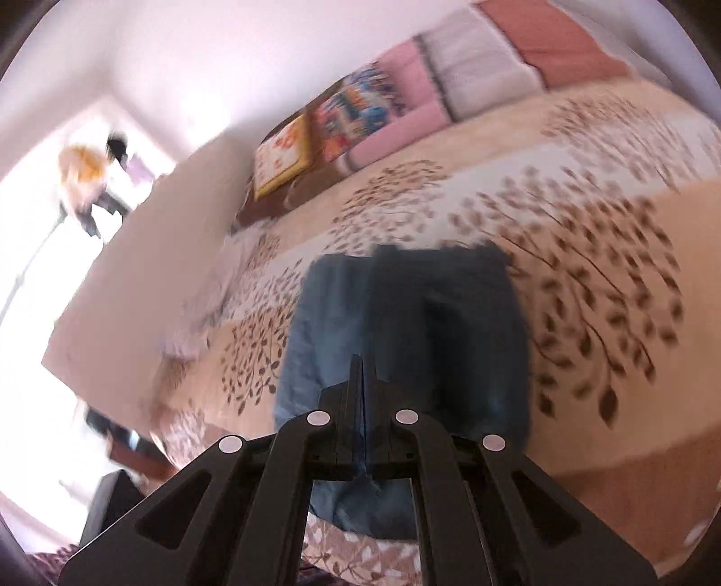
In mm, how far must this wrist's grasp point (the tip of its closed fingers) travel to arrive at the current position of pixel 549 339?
240

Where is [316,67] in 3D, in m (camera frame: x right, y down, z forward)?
(-0.218, -1.211, 1.099)

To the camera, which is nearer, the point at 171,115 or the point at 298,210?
the point at 298,210

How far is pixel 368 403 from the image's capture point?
0.09 m

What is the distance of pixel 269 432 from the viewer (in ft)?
1.41

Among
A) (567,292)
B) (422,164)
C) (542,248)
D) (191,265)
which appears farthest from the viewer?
(191,265)

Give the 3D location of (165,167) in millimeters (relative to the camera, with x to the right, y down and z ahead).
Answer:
(-1451, -964, 1562)

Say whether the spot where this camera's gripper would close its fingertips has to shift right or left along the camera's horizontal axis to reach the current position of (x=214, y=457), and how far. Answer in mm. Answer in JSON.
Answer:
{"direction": "left", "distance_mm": 40}

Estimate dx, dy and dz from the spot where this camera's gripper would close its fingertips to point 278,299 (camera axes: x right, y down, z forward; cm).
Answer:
(-20.3, -2.6, 56.3)

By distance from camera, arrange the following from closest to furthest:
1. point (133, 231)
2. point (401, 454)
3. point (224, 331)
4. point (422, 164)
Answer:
1. point (401, 454)
2. point (422, 164)
3. point (224, 331)
4. point (133, 231)

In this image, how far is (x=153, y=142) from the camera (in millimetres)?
1461

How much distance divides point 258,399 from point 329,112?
1.07 metres

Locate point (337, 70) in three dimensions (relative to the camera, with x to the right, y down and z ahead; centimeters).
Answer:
(-10.6, -117.5, 109.7)

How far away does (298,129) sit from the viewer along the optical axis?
1.15m

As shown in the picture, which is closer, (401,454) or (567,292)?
(401,454)

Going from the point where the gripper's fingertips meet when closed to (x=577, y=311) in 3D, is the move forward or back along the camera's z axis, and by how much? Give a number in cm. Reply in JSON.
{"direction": "forward", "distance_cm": 11.0}

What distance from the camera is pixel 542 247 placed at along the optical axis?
313 millimetres

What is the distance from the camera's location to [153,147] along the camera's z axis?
1.46 metres

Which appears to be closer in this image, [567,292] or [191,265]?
[567,292]

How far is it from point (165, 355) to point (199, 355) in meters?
0.32

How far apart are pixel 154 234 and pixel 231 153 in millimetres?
790

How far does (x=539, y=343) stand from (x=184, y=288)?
1.37 m

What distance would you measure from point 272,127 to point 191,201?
672 millimetres

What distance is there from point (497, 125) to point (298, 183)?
32.70 inches

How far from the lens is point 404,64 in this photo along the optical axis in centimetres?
82.5

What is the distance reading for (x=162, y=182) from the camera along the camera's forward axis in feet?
3.67

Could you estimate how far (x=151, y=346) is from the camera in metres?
0.96
